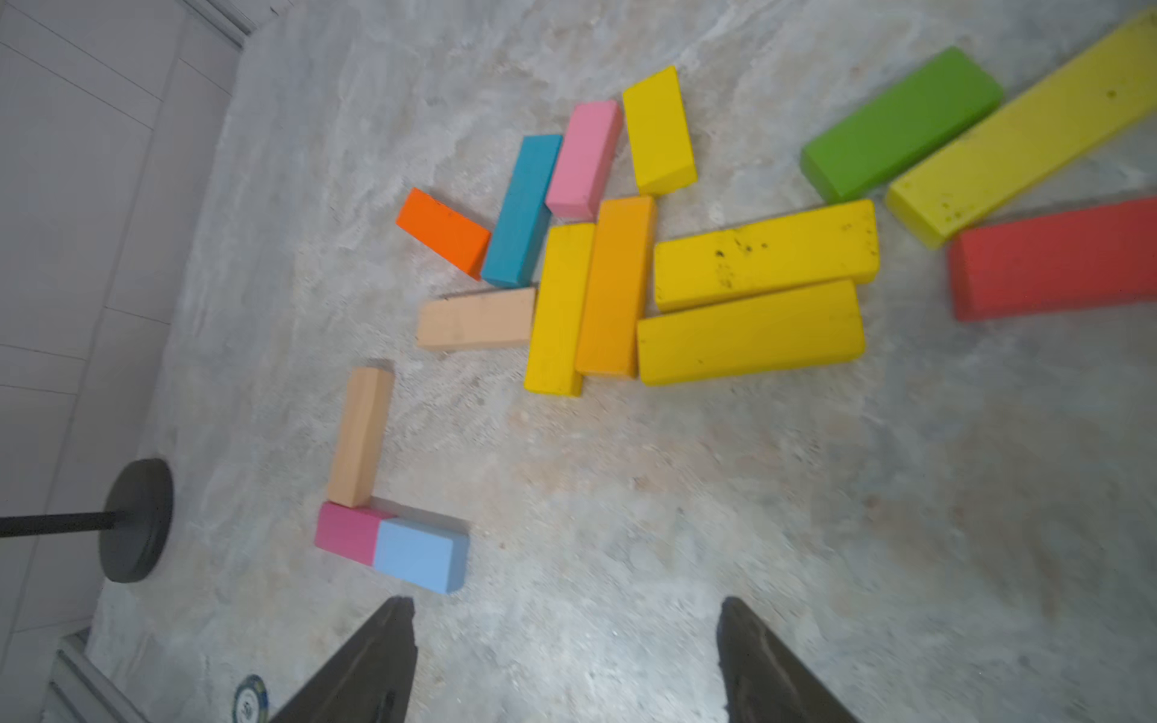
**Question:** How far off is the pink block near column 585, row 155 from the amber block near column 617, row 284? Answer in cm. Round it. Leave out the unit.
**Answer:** 8

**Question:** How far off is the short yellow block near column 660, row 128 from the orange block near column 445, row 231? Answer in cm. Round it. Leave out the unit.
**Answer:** 15

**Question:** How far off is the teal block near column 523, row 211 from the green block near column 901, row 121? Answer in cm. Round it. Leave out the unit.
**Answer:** 19

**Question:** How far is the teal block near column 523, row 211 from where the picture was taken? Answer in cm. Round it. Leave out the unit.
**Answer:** 25

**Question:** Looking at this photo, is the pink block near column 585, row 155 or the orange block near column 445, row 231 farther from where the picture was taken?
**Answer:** orange block

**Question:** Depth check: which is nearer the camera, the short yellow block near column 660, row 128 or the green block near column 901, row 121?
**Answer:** green block

